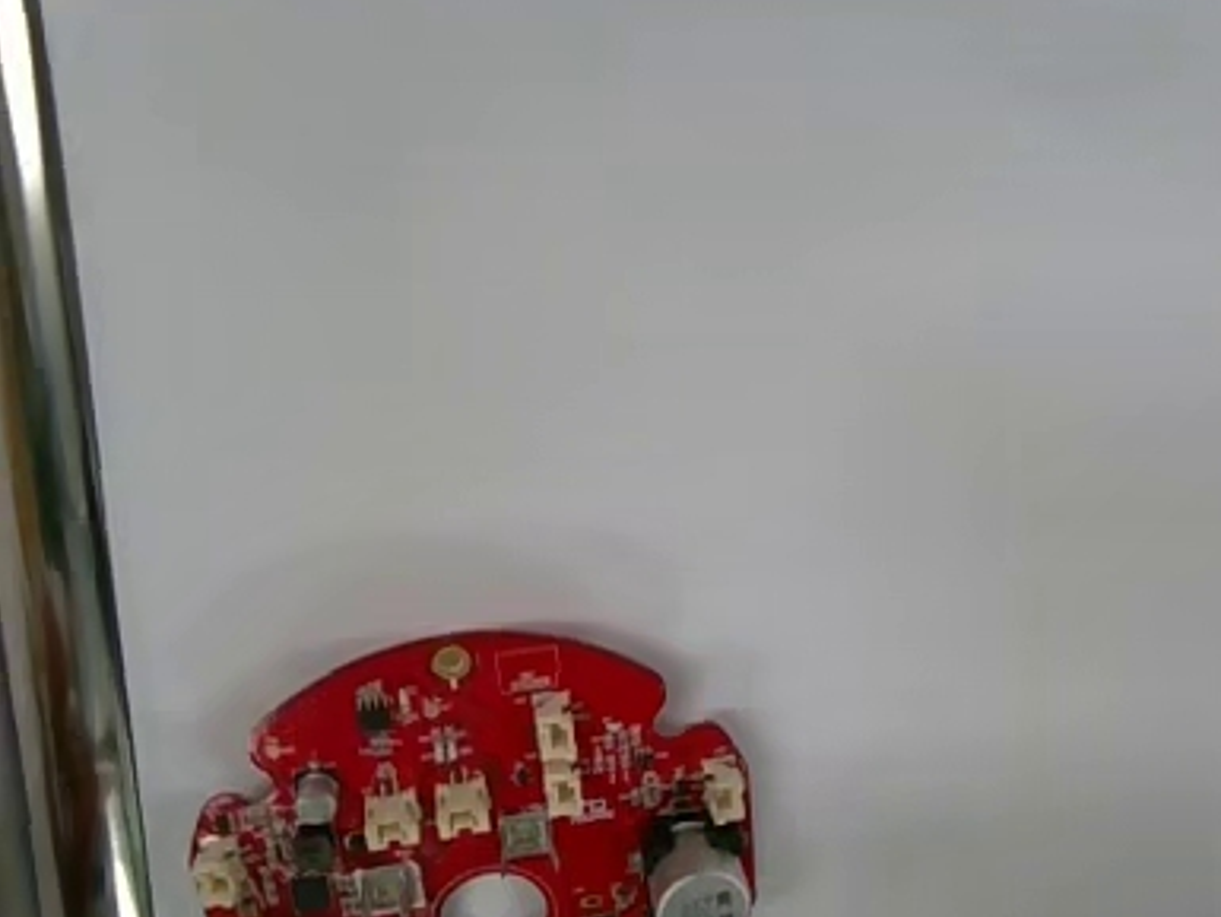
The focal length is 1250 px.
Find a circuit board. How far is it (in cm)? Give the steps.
Location: (474, 909)
Opposite edges: (191, 856), (753, 856)
Size in the image = 753 - 191 = 562 px
Real size ≈ 9.1 cm
Distance = focal length × real size / size in the image = 1250 × 9.1 / 562 = 20.2 cm
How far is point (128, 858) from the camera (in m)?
0.206
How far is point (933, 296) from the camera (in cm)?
21.0
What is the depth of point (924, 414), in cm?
21.4
